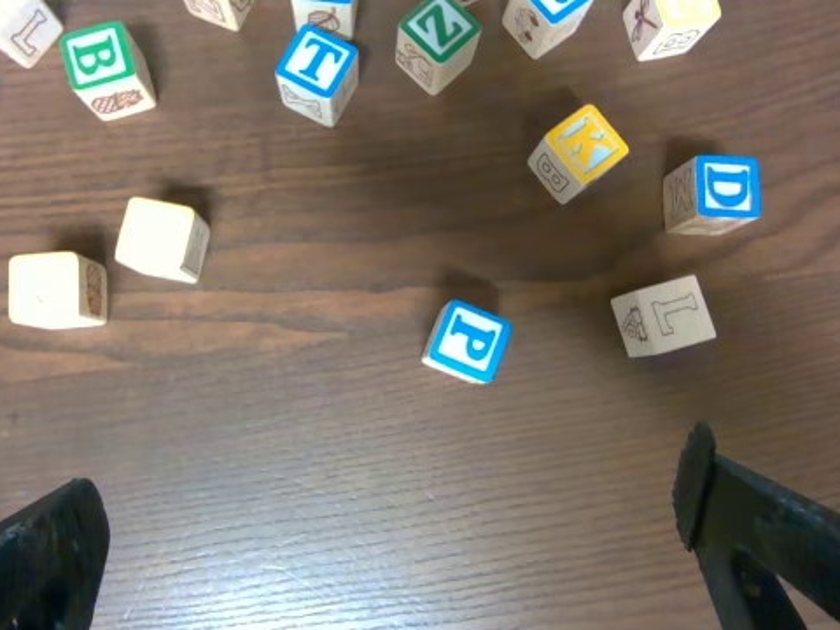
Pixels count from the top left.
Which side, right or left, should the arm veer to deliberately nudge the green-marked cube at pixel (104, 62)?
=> Left
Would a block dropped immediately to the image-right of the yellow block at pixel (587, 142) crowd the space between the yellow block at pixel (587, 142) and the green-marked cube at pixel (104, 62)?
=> No
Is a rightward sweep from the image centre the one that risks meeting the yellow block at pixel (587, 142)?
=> Yes
